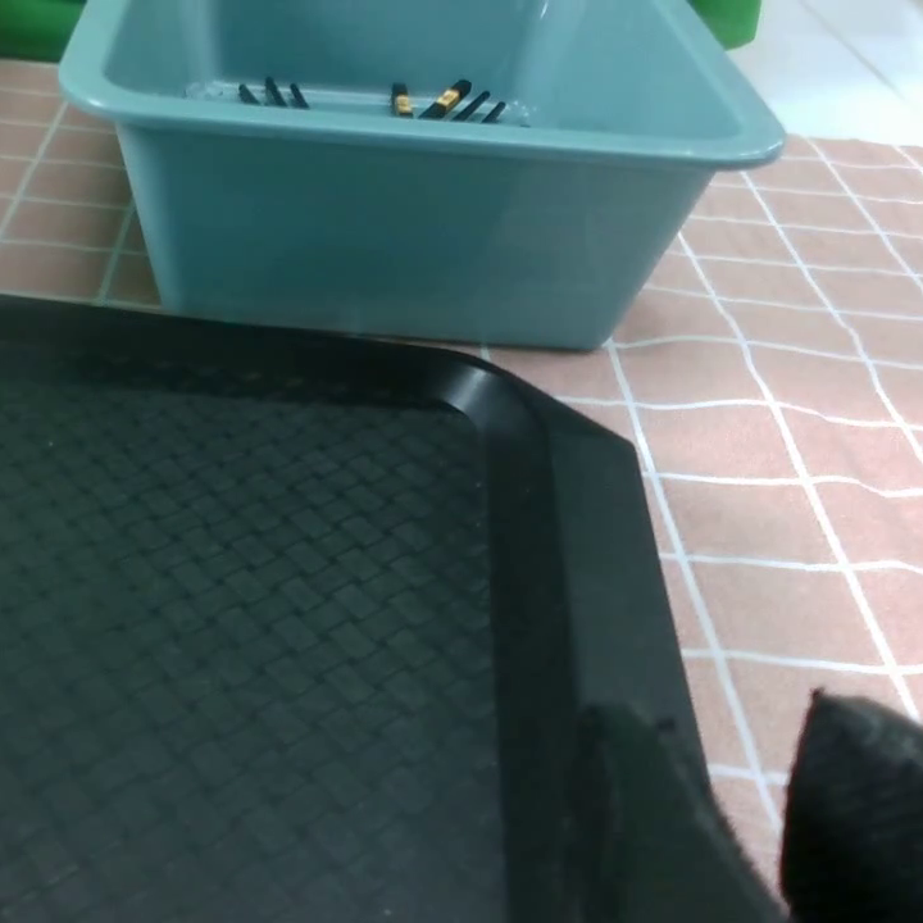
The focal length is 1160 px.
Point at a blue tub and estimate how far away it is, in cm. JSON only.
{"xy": [355, 219], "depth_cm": 38.9}
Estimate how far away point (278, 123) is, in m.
0.35
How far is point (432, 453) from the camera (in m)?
0.37
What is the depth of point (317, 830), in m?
0.26
